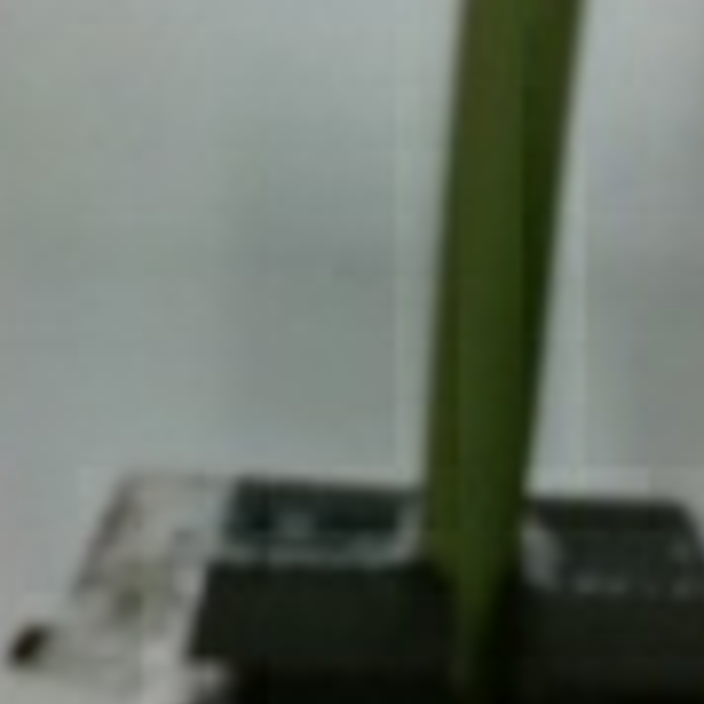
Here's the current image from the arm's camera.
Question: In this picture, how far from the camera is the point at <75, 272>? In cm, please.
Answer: 25.8 cm.

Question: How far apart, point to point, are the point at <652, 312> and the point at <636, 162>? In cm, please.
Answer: 3.2 cm.

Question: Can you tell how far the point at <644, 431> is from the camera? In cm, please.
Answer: 26.4 cm.

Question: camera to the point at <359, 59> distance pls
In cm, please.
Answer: 24.5 cm.

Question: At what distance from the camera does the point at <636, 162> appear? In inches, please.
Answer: 9.8 in.

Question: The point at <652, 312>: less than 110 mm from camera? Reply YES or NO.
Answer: NO.

